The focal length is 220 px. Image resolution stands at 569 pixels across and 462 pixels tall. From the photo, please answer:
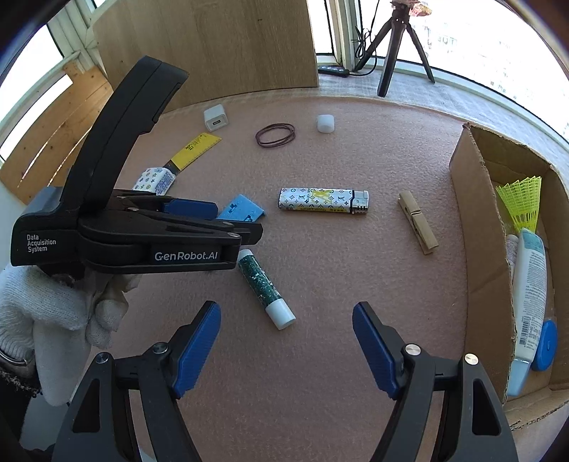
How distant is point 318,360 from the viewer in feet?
0.471

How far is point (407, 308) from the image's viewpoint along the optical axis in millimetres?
145

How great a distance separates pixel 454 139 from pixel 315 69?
0.832ft

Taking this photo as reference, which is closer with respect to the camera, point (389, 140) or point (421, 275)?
point (421, 275)

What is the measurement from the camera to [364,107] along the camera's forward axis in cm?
26.1

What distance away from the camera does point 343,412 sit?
0.121 meters

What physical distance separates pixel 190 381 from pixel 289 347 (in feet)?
0.319

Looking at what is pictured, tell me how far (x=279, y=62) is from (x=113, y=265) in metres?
0.404

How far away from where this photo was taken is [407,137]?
22.0cm

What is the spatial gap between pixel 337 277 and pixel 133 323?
21.2 centimetres

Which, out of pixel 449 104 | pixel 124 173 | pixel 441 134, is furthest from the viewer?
pixel 124 173

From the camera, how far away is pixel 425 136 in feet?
0.711

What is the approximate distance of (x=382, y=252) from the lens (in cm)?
16.9

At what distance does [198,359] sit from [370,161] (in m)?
0.232

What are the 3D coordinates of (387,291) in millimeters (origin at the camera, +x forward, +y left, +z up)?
(155, -78, -35)

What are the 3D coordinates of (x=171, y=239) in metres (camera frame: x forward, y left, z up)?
(0.088, 0.050, 0.003)

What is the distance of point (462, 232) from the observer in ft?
0.519

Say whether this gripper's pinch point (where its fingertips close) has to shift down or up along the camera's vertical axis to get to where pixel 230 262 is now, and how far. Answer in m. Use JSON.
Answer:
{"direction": "up", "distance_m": 0.027}

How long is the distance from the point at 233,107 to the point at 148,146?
0.190 metres

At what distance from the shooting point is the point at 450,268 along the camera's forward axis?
14.9 centimetres

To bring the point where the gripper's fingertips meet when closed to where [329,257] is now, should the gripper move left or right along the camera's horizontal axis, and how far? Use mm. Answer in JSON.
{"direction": "right", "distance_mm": 35}

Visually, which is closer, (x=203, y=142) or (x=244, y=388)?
(x=244, y=388)

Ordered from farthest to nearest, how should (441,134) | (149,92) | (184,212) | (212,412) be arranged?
(441,134)
(184,212)
(212,412)
(149,92)

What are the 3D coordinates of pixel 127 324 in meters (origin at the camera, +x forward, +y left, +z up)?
(0.185, 0.174, -0.086)

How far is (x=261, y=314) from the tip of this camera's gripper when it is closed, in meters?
0.046

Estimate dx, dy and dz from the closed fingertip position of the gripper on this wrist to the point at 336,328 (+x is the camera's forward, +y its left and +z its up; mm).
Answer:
(22, -36, -24)

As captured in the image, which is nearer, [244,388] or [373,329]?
[373,329]
